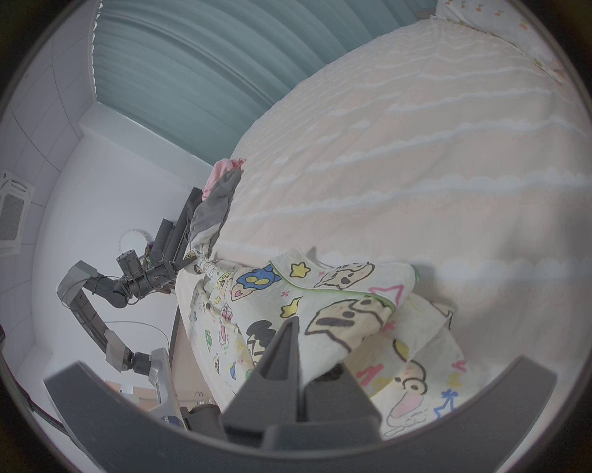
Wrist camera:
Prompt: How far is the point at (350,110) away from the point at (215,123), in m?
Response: About 1.92 metres.

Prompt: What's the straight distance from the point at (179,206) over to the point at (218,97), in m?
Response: About 1.72 metres.

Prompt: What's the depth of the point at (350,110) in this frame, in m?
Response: About 0.25 metres.

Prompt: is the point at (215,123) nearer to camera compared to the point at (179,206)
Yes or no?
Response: Yes.

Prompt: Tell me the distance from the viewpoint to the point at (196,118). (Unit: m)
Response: About 1.41 metres.

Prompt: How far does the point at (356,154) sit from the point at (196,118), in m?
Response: About 2.15 metres.

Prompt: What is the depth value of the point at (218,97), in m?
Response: About 1.14 metres.

